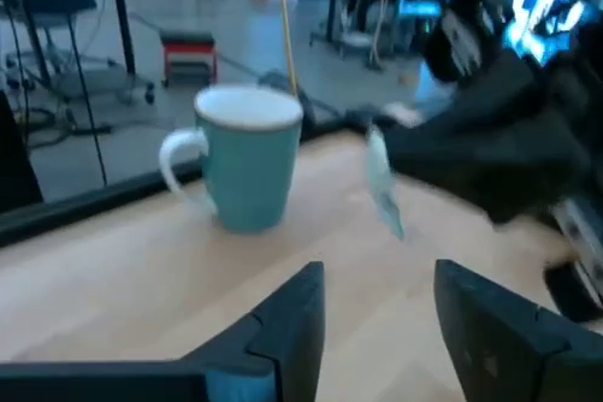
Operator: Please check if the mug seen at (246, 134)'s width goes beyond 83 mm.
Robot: yes
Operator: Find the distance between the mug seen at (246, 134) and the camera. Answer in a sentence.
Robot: Relative to the camera, the mug seen at (246, 134) sits at a depth of 310 mm.
